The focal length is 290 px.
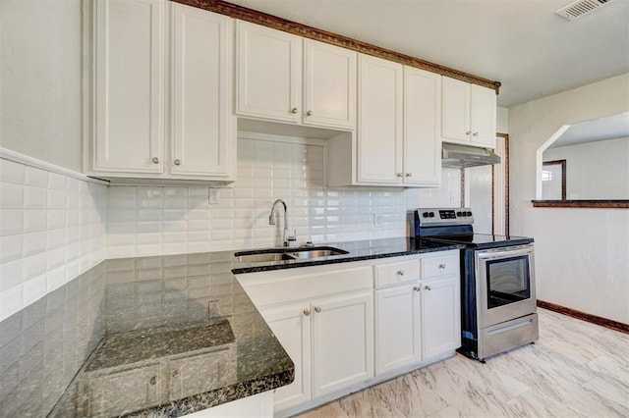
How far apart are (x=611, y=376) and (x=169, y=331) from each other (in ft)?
9.59

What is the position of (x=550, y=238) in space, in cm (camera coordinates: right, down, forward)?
(272, 35, 335)

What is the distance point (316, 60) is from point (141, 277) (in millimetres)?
1686

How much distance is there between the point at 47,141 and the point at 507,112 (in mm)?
4497

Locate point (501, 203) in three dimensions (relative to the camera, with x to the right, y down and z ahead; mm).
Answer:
(2360, -68, 3658)

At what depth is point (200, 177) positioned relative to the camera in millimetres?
1661

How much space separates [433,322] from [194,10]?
256 centimetres

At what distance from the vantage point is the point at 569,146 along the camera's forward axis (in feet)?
17.3

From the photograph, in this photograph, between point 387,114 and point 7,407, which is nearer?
point 7,407

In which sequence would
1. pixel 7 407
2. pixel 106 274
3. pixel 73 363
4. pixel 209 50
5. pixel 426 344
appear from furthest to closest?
pixel 426 344, pixel 209 50, pixel 106 274, pixel 73 363, pixel 7 407

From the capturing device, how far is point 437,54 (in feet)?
7.69

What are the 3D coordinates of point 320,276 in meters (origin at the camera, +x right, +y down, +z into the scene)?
(0.04, 0.40, 1.71)

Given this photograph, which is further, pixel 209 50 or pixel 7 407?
pixel 209 50

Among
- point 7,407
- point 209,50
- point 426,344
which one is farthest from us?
point 426,344

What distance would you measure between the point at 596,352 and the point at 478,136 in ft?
6.64

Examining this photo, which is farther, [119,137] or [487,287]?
[487,287]

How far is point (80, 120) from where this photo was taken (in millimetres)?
1421

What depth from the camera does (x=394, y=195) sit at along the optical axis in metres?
2.74

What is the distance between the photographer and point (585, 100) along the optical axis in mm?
3014

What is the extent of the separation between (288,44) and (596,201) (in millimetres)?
3404

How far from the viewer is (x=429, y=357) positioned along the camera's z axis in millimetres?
2139

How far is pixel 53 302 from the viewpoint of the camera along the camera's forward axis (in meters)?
0.95

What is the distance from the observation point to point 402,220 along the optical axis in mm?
2777
